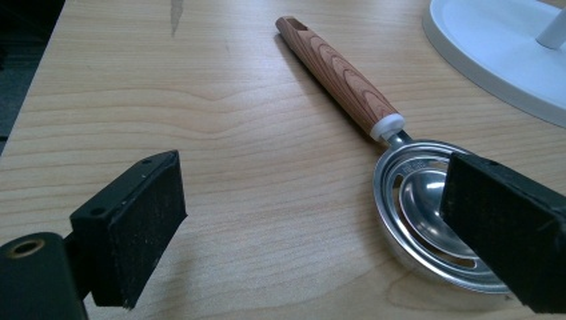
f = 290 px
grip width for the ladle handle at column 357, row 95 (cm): 1.9
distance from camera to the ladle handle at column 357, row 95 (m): 0.155
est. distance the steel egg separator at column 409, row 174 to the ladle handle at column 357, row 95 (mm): 49
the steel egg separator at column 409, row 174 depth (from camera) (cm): 13.7
